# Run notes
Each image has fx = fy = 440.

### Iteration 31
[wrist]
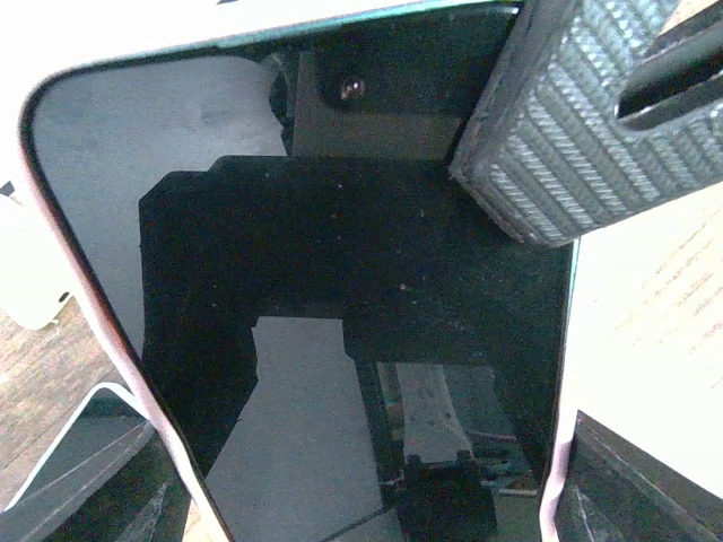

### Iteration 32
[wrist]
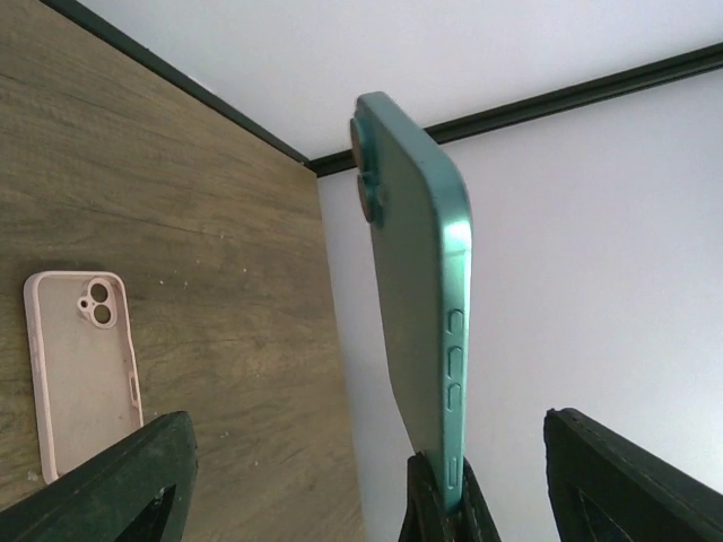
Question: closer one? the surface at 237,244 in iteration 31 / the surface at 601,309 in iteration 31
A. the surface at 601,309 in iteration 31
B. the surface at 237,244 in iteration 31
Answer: B

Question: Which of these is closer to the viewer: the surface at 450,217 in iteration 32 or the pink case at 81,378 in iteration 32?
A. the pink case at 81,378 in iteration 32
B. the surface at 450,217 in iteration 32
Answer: B

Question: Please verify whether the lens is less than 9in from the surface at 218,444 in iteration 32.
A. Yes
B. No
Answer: B

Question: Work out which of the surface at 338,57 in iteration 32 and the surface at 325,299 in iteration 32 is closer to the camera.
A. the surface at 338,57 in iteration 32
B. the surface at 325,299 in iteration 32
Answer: A

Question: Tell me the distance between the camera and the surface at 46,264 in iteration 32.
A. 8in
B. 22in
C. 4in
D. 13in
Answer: D

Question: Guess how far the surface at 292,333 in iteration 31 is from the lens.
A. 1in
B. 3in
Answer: B

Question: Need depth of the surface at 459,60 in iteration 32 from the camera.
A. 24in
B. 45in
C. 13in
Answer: A

